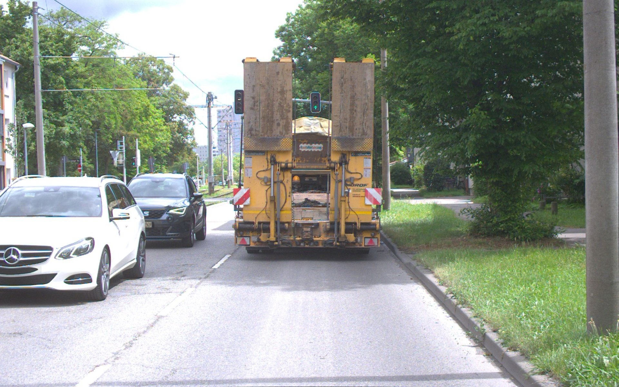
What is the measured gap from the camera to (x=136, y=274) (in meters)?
15.9

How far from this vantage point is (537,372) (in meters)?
7.90

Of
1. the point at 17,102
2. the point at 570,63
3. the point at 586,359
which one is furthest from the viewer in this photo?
the point at 17,102

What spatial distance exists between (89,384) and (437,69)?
576 inches

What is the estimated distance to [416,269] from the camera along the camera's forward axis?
1803 cm

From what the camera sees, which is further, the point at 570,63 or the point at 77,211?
the point at 570,63

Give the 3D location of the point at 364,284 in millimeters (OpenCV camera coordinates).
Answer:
(801, 1330, 15592)

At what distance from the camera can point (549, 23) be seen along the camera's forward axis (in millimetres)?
17160

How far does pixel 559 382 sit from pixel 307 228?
452 inches

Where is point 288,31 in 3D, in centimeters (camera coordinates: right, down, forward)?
(-121, -1007, 7067)

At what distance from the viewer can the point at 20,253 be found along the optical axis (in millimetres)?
12647

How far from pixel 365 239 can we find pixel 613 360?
1173 centimetres

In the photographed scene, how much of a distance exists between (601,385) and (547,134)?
561 inches

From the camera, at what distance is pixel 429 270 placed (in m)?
16.4

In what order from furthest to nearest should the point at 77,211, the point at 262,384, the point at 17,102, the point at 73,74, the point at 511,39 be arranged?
the point at 73,74, the point at 17,102, the point at 511,39, the point at 77,211, the point at 262,384

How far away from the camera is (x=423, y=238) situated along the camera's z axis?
919 inches

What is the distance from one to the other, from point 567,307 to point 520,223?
1155 centimetres

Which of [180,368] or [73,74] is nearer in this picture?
[180,368]

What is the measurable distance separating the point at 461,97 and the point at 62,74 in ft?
152

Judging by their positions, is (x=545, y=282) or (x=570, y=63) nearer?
(x=545, y=282)

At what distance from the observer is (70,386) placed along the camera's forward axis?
26.5ft

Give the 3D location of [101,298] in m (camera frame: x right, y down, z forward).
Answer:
(-2.46, 1.29, 13.15)

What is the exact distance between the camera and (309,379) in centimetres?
831
